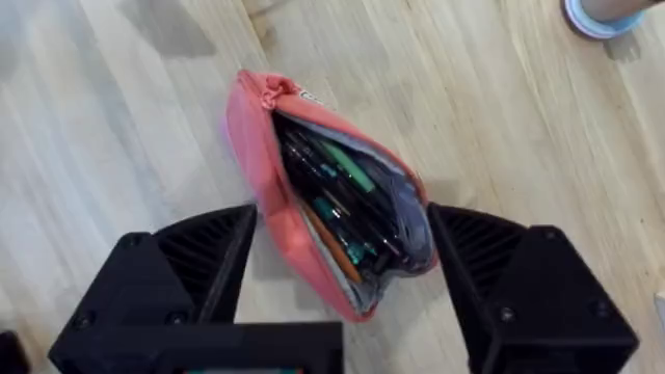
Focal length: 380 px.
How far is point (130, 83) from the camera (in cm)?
35.3
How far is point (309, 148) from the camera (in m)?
0.331
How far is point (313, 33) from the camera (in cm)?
36.1
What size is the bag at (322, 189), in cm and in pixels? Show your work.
Real size ≈ 21.2 cm
Opposite edges: (229, 96), (408, 275)
Size in pixels = sqrt((408 - 229)^2 + (275 - 96)^2) = 253 px
